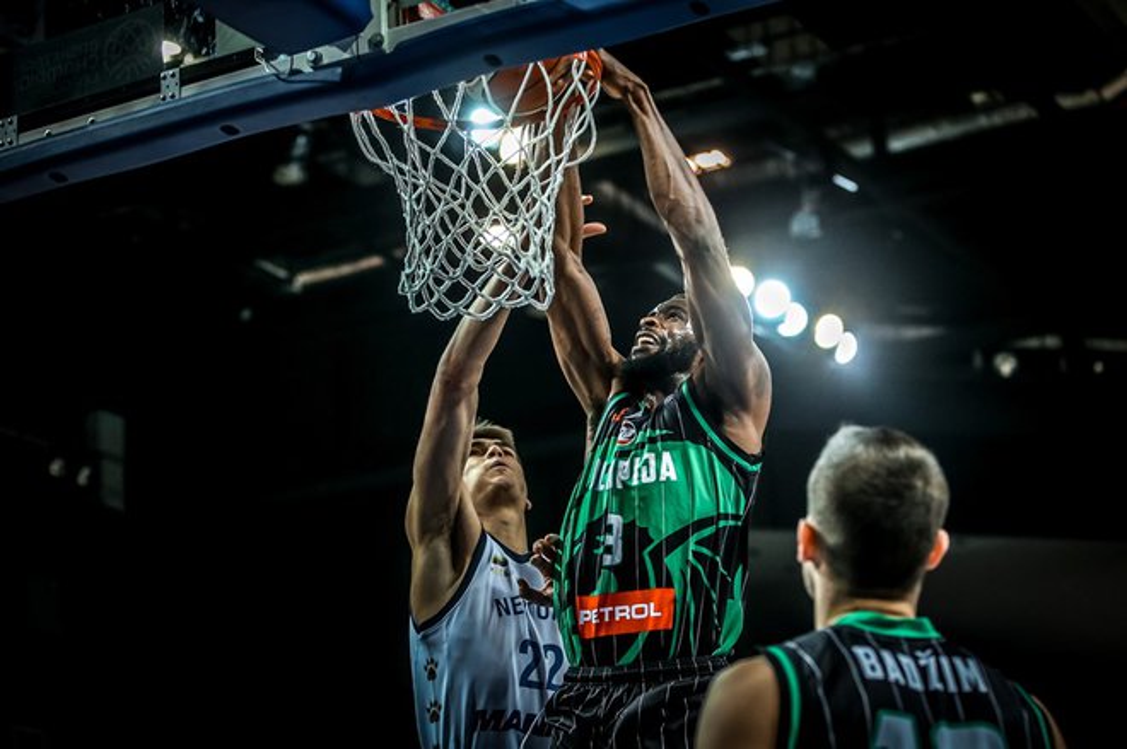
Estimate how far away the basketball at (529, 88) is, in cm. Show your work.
Edge pixels: (487, 86), (570, 67)
Physical span ≈ 22.6 cm
Span in the image = √((570 − 487)² + (86 − 67)²) = 85 px
Focal length ≈ 1490 px
Distance = focal length × physical span ÷ span in the image = 1490 × 22.6 ÷ 85 = 396.2 cm
